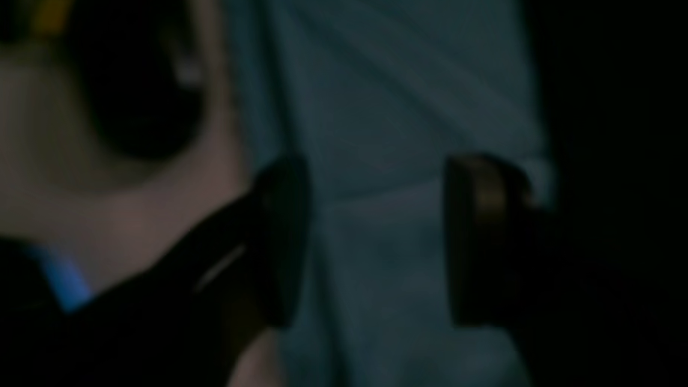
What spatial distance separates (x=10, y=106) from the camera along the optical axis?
10.17 inches

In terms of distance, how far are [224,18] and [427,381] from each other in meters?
0.227

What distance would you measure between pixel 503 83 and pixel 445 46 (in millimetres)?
37

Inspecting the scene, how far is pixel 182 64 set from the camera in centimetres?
22.3

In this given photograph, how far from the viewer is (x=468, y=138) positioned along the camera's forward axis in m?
0.212

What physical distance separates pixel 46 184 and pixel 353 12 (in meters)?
0.199

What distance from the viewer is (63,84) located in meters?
0.253

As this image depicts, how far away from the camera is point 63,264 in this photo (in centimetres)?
24.7

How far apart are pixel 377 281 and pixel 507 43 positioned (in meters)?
0.144

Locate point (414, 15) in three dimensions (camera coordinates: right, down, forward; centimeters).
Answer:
(3.8, -9.5, 22.0)

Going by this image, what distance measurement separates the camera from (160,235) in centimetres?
24.0

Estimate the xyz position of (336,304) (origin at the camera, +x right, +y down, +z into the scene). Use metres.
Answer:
(-0.004, 0.060, 0.219)

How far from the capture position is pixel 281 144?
22.9 cm

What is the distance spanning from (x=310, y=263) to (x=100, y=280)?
0.121 meters

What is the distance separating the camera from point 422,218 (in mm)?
214

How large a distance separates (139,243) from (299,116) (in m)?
0.115

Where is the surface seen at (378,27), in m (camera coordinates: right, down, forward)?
(0.019, -0.089, 0.223)

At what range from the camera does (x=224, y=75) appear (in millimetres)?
237
